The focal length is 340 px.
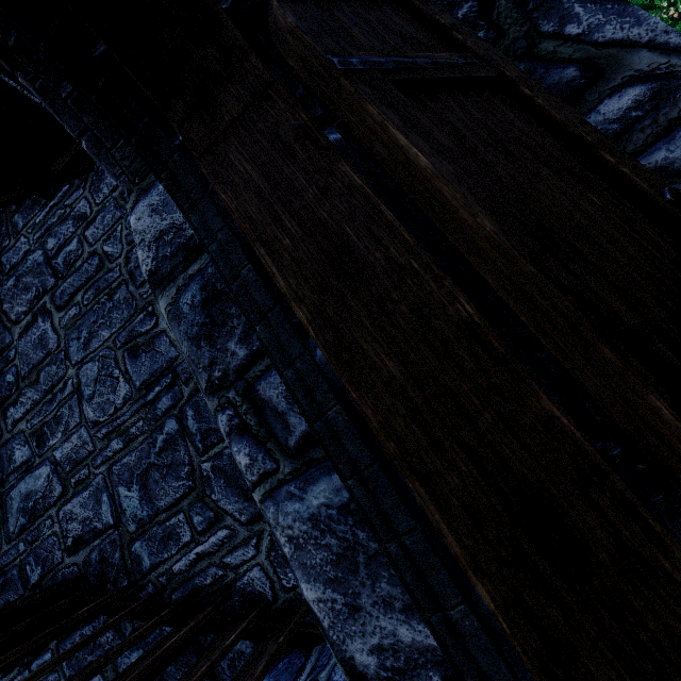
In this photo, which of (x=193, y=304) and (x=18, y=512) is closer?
(x=193, y=304)

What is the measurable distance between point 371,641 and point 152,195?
232cm

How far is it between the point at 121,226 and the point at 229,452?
3.20m

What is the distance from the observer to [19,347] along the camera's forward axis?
4672 mm

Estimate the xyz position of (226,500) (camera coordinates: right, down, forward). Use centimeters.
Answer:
(-111, 156, 331)

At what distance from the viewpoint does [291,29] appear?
3.13 ft

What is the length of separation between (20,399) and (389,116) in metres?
5.87

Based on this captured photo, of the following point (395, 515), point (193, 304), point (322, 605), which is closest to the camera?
point (395, 515)

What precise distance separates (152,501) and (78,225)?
3758 millimetres

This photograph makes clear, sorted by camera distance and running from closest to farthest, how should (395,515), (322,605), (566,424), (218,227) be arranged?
(566,424)
(395,515)
(218,227)
(322,605)

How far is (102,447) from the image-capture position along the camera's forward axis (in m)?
3.93

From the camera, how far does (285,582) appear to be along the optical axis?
300cm

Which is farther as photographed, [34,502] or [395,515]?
[34,502]

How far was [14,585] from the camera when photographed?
4098mm

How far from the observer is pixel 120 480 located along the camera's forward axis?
3773 millimetres

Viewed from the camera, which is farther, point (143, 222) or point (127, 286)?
point (127, 286)

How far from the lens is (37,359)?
4.51 meters

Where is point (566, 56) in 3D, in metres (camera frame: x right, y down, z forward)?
(0.85, -1.06, 1.27)

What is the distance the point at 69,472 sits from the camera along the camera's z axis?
13.3 ft

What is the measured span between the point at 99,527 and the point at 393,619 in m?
4.00

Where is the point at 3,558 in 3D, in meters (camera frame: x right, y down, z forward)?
(-4.18, 2.70, 4.22)

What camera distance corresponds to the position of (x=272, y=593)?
3.03 metres

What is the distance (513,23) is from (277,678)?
4.23 m
